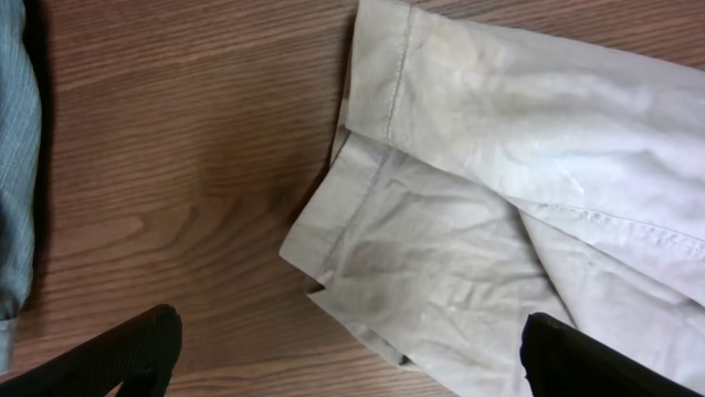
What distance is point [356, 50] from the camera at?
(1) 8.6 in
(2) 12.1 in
1
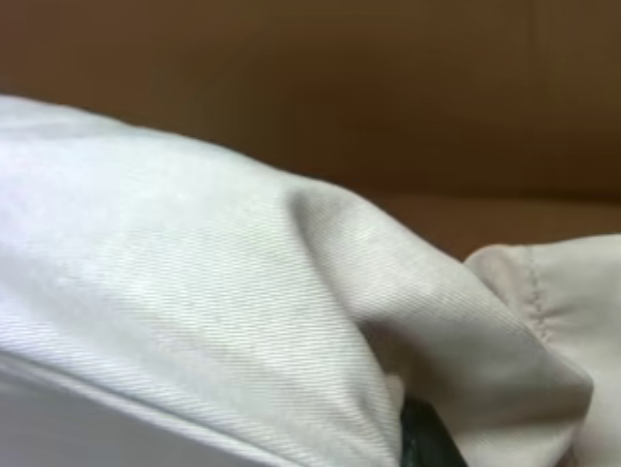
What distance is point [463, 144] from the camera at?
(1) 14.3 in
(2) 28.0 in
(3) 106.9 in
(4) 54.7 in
2
